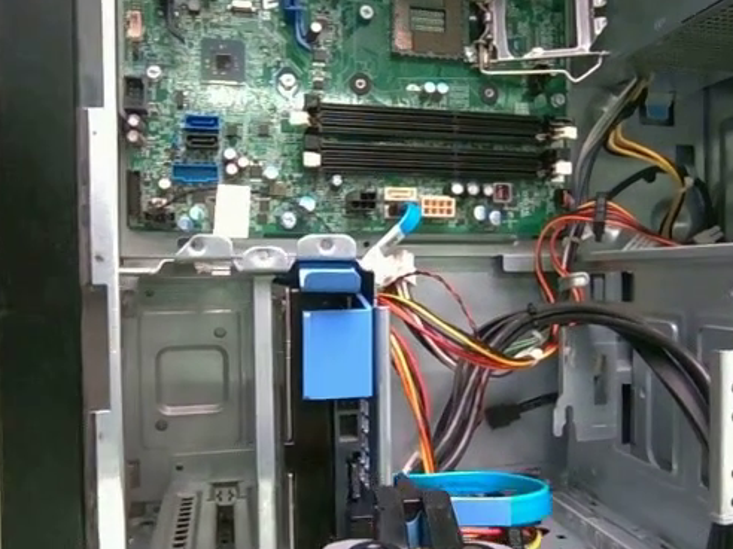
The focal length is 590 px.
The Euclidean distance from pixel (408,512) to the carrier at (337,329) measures 0.05 metres.
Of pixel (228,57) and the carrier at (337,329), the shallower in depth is the carrier at (337,329).
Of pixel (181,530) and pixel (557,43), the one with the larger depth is pixel (557,43).
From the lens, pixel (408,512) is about 0.15 metres away.
